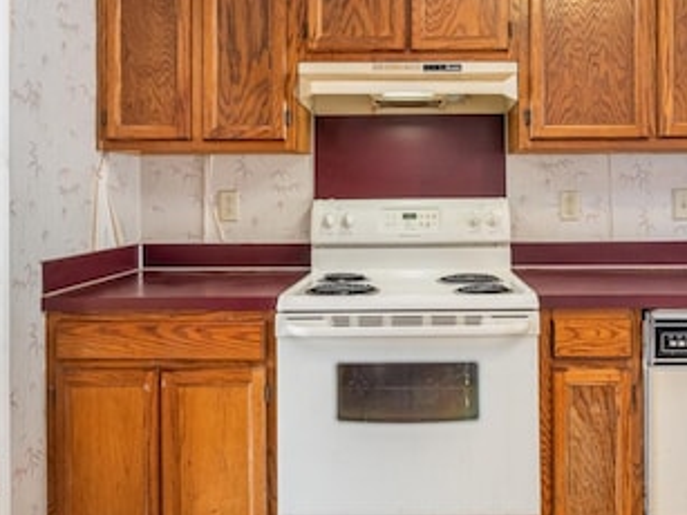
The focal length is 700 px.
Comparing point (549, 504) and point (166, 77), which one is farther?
point (166, 77)

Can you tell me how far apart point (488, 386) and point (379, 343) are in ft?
1.13

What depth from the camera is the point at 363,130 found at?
2.72 metres

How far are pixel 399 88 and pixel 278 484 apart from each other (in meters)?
1.31

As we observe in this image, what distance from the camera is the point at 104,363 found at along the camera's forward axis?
2.25 meters

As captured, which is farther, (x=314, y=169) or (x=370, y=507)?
(x=314, y=169)

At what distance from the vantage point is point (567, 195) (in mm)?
2684

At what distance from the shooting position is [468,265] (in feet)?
8.64

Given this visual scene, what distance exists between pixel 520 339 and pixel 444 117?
101 cm

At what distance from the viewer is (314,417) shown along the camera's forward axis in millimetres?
2140

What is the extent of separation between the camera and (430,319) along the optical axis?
2.06 m

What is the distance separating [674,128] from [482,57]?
72 cm

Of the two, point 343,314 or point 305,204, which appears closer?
point 343,314

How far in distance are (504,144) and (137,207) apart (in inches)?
57.6

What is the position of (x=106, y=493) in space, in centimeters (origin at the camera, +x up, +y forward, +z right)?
(-70, 229, -70)

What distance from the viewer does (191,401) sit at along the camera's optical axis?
2.23 metres

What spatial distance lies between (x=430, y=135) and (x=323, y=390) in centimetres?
111

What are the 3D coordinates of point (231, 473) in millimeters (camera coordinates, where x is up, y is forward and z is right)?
(-639, 2237, -323)

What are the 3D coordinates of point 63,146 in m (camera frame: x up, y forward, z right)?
(0.36, 2.32, -0.88)

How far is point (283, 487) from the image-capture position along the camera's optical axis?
7.15ft

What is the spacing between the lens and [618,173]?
2.66m
